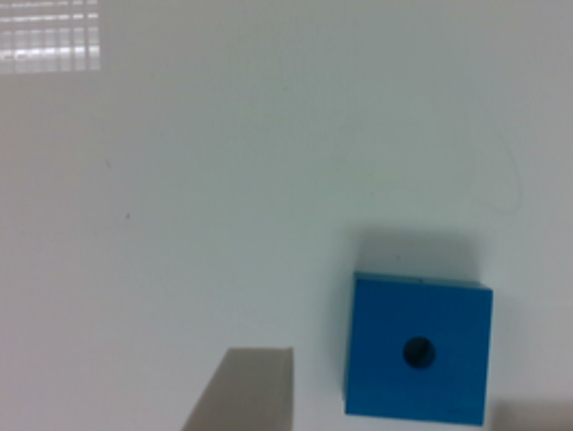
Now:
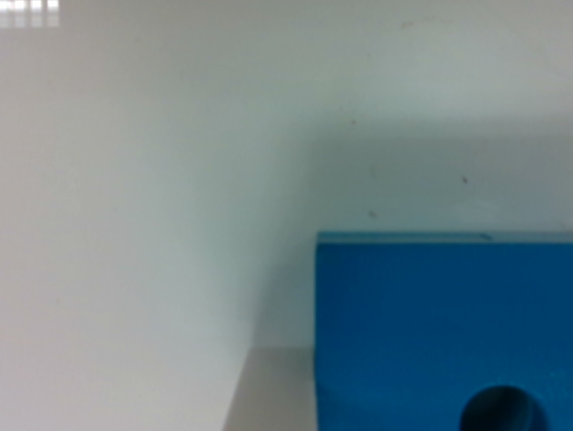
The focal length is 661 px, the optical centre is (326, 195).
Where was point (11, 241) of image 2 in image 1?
[219, 282]
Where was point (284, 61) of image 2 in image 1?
[329, 206]
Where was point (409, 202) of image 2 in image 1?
[382, 263]
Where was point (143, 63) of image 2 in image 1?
[272, 209]
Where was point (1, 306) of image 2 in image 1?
[215, 309]
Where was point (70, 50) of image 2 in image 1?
[242, 204]
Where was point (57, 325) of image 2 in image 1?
[238, 317]
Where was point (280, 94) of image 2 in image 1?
[328, 220]
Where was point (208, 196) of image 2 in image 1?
[299, 262]
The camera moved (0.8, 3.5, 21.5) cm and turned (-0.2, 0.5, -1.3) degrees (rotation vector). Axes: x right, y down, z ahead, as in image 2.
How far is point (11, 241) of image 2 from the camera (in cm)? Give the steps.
Match in image 1: (219, 282)
Lens distortion: small
Corrected for the turn = (219, 282) rotated by (0.2, -0.5, 1.3) degrees = (211, 277)
Shift in x = 211 − 11 = 200 px
Pixels from centre = 211 − 326 = -115 px
Depth = (focal length × move right − pixels from centre × move ahead) / shift = (661 × 0.8 − (-115) × 21.5) / 200 = (528.8 − (-2472.5)) / 200 = 3001.3 / 200 = 15.0 cm
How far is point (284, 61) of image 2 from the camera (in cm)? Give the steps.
Match in image 1: (329, 206)
Lens distortion: small
Corrected for the turn = (329, 206) rotated by (0.2, -0.5, 1.3) degrees = (323, 204)
Shift in y = 204 − 61 = 143 px
Pixels from centre = 204 − 195 = 9 px
Depth = (focal length × move down − pixels from centre × move ahead) / shift = (661 × 3.5 − 9 × 21.5) / 143 = (2313.5 − 193.5) / 143 = 2120 / 143 = 14.8 cm
